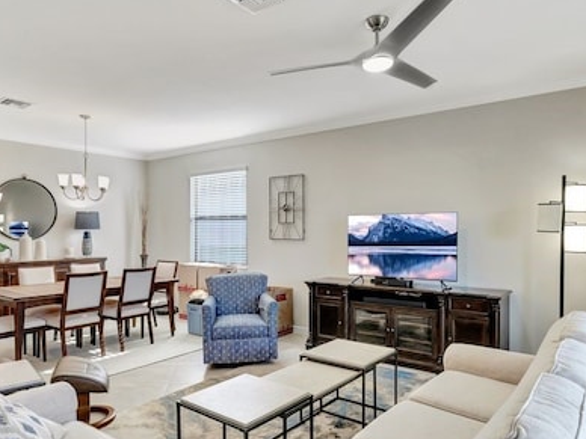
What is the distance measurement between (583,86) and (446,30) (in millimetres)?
1742

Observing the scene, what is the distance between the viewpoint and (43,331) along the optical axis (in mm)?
4359

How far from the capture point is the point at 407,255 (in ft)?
14.8

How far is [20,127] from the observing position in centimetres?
535

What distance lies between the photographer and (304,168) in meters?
5.58

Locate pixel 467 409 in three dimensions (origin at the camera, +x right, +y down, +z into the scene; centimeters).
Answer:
(85, 93, 211)

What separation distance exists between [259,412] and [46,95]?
366cm

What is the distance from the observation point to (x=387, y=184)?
16.1ft

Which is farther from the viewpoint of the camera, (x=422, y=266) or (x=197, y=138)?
(x=197, y=138)

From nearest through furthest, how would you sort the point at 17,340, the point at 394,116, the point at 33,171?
the point at 17,340 → the point at 394,116 → the point at 33,171

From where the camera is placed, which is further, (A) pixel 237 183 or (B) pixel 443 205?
(A) pixel 237 183

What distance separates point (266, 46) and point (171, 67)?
2.83 ft

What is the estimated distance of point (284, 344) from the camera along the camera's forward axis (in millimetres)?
4979

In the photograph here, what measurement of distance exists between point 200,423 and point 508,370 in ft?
6.55

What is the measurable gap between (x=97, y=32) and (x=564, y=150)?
12.6ft

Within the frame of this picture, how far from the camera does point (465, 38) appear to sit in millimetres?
3046

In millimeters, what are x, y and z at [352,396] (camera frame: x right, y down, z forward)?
(472, 1407, 3418)

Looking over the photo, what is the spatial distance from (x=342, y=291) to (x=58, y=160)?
179 inches

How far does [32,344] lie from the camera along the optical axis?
5.02 meters

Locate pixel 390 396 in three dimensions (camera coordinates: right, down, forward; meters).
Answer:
(0.77, 1.41, 3.43)

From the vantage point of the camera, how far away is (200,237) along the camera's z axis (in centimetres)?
686

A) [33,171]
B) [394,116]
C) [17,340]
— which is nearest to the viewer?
[17,340]

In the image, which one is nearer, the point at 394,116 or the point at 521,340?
the point at 521,340
